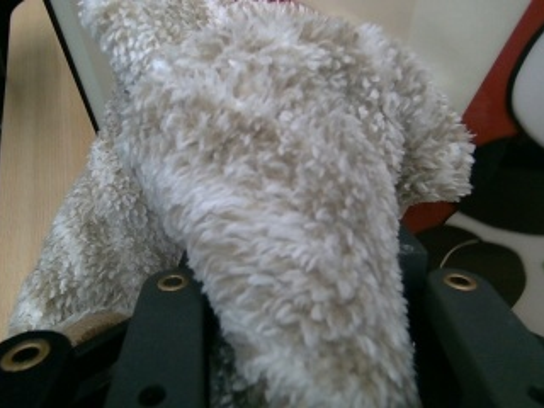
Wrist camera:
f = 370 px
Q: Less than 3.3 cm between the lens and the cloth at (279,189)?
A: No.
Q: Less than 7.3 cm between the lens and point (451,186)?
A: No.
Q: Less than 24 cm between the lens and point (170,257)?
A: Yes.
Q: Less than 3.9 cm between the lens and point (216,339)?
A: No.
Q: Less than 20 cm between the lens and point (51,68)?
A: No.
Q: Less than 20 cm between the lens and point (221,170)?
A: Yes.
